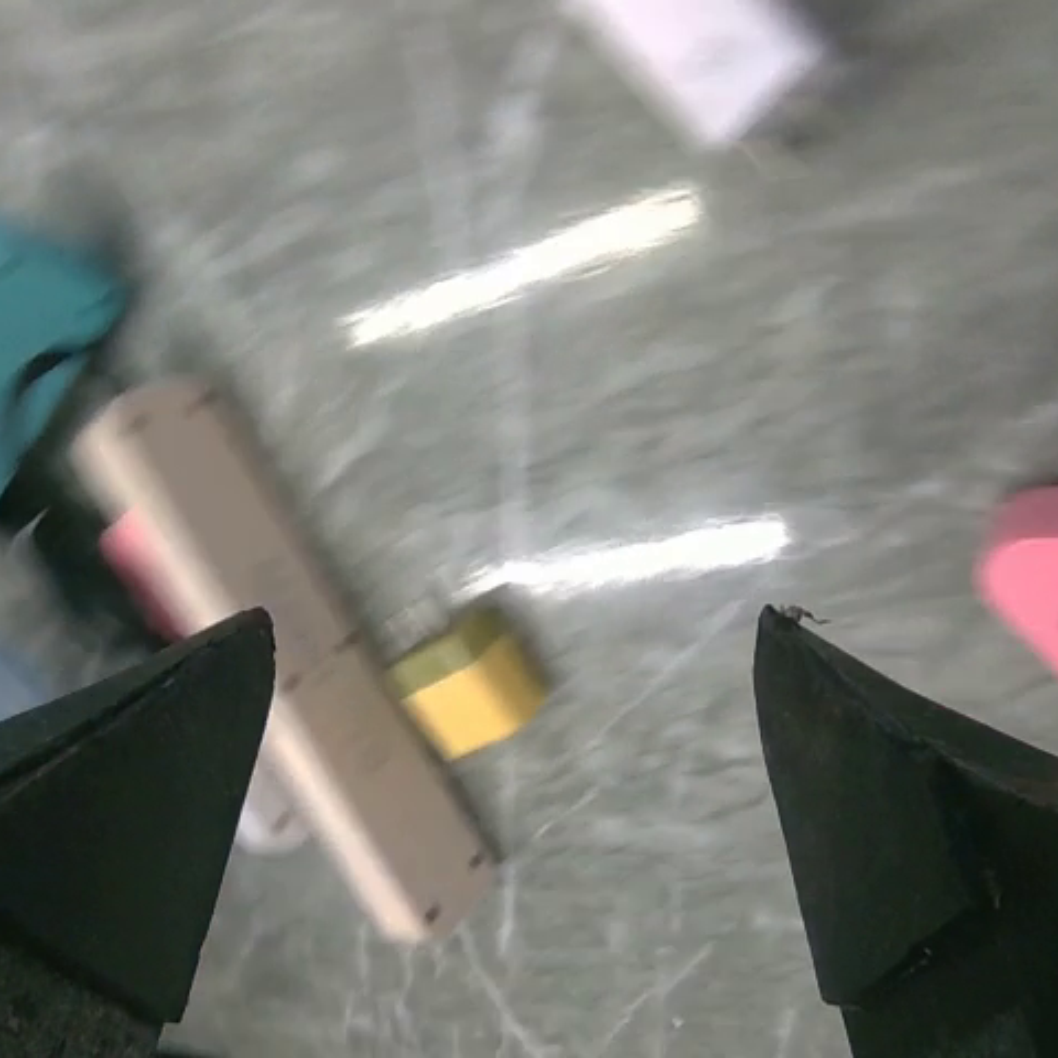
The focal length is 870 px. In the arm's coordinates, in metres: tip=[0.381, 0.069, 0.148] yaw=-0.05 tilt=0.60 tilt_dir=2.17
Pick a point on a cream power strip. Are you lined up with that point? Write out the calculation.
Cream power strip: at (166, 457)
Where the gripper would land if lowered straight down: (705, 414)
Error right in the picture ≈ -0.199 m
Error up in the picture ≈ -0.030 m
Picture right, in the arm's axes = (cos(yaw), sin(yaw)) = (cos(-0.05), sin(-0.05)) = (0.999, -0.050)
Picture up, in the arm's axes = (-sin(yaw), cos(yaw)) = (0.050, 0.999)
Move = error right × picture right + error up × picture up = -0.199 × (0.999, -0.050) + (-0.030) × (0.050, 0.999) = (-0.200, -0.020) m
Target = tip + move = (0.381, 0.069) + (-0.200, -0.020) = (0.181, 0.049) m
Distance to move = √((-0.200)² + (-0.020)²) = 0.201 m
Lined up (within 0.02 m)? 0.201 ≥ 0.02, so no
